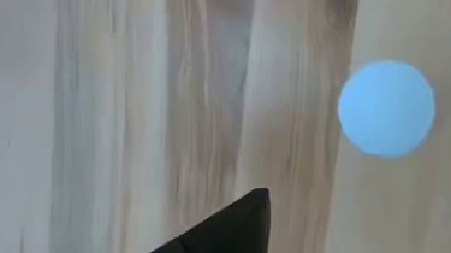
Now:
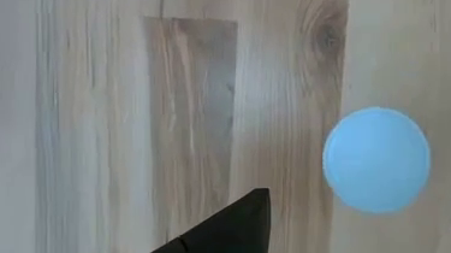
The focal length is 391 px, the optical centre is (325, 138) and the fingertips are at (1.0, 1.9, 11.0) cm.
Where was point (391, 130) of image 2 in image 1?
[400, 81]
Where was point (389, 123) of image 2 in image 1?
[398, 75]
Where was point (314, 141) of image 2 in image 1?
[322, 100]
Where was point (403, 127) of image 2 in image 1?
[411, 79]
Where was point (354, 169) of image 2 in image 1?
[363, 118]
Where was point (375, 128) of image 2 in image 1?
[386, 79]
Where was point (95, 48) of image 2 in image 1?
out of view
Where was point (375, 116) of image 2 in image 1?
[388, 68]
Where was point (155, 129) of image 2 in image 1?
[172, 78]
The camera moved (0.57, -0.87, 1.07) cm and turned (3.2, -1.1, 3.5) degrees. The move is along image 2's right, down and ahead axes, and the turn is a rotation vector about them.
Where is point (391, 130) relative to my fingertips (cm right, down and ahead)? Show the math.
Same point in image 1: (400, 81)
Lens distortion: small
Without the rotation = (400, 81) rotated by (-3.2, 1.1, -3.5) degrees = (404, 98)
Parallax in y = 98 - 130 = -32 px
Pixels from centre = 98 - 138 = -40 px
Depth = (focal length * move down - pixels from centre * move ahead) / parallax = (391 * (-0.87) - (-40) * 1.07) / (-32) = (-340.17 - (-42.8)) / (-32) = -297.37 / (-32) = 9.3 cm
Right of the camera = (x - centre x) * depth / focal length = (391 - 325) * 9.3 / 391 = 1.6 cm
Down from the camera = (y - centre y) * depth / focal length = (130 - 138) * 9.3 / 391 = -0.2 cm
Offset = (right, down, depth) - fingertips = (1.6, -0.2, 9.3) - (1.0, 1.9, 11.0) = (0.6, -2.1, -1.7) cm
Between the fingers? no
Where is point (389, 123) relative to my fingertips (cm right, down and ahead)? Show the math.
Same point in image 1: (398, 75)
Lens distortion: small
Without the rotation = (398, 75) rotated by (-3.2, 1.1, -3.5) degrees = (402, 92)
Parallax in y = 92 - 123 = -31 px
Pixels from centre = 92 - 138 = -46 px
Depth = (focal length * move down - pixels from centre * move ahead) / parallax = (391 * (-0.87) - (-46) * 1.07) / (-31) = (-340.17 - (-49.22)) / (-31) = -290.95 / (-31) = 9.4 cm
Right of the camera = (x - centre x) * depth / focal length = (389 - 325) * 9.4 / 391 = 1.5 cm
Down from the camera = (y - centre y) * depth / focal length = (123 - 138) * 9.4 / 391 = -0.4 cm
Offset = (right, down, depth) - fingertips = (1.5, -0.4, 9.4) - (1.0, 1.9, 11.0) = (0.5, -2.3, -1.6) cm
Between the fingers? no
